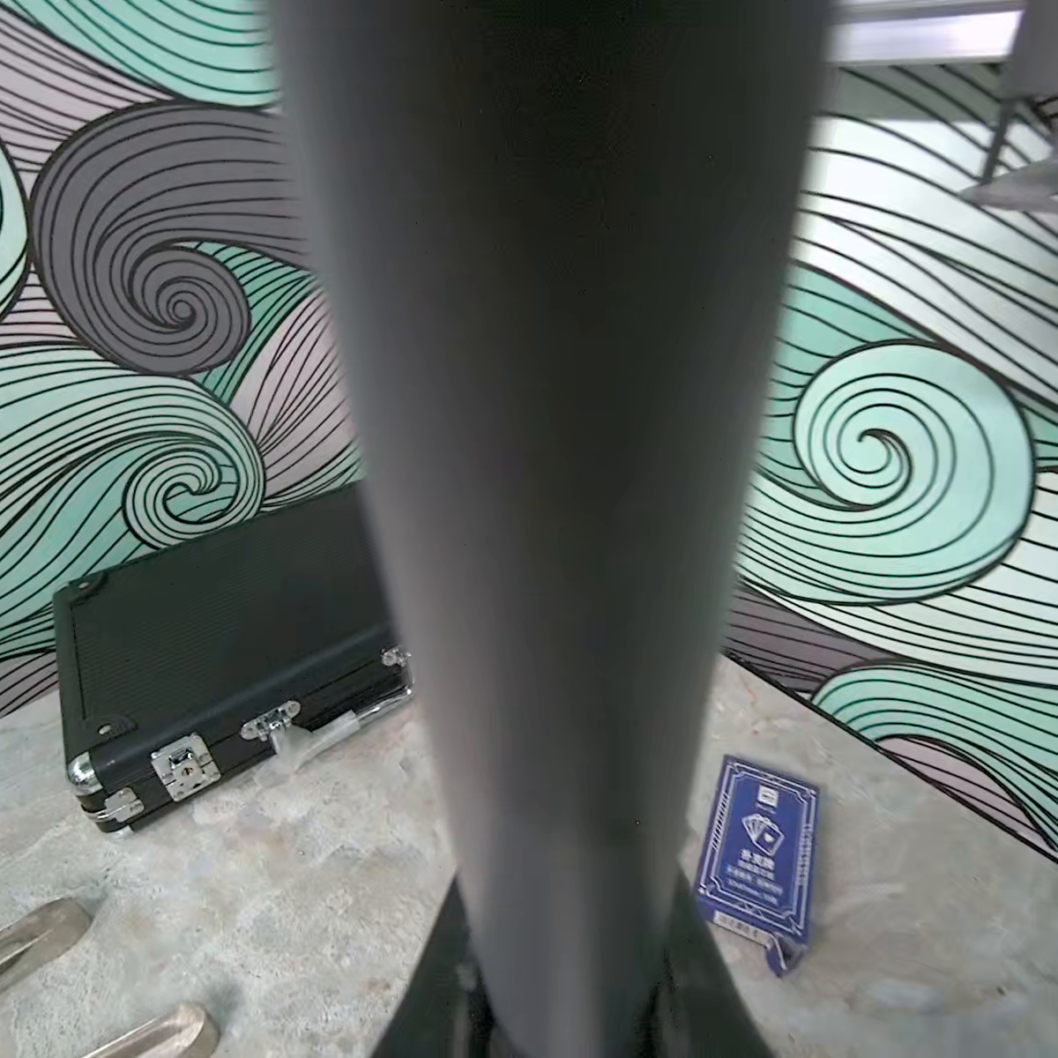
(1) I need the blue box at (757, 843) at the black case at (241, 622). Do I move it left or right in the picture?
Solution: left
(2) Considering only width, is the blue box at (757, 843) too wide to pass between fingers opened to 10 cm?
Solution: no
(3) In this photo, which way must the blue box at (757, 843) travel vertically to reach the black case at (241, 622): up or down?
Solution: up
